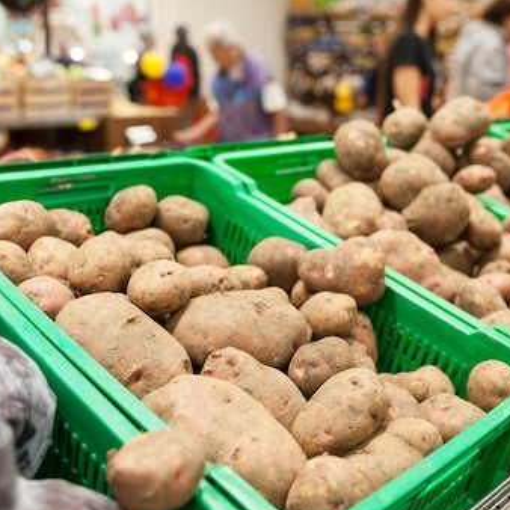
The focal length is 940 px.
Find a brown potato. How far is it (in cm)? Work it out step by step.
Pixel: (156, 473)
Edge pixels: (113, 492), (201, 450)
Size in pixels = sqrt((201 - 113)**2 + (492 - 450)**2) = 98 px
Actual size ~ 6.2 cm
Depth = focal length * actual size / size in pixels = 940 * 6.2 / 98 = 59.5 cm
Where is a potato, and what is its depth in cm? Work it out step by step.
Pixel: (231, 432)
Edge pixels: (166, 384), (294, 477)
Size in pixels = sqrt((294 - 166)**2 + (477 - 384)**2) = 158 px
Actual size ~ 12.2 cm
Depth = focal length * actual size / size in pixels = 940 * 12.2 / 158 = 72.6 cm
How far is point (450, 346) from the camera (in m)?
0.93
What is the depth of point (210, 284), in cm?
92.9
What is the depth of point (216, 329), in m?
0.86
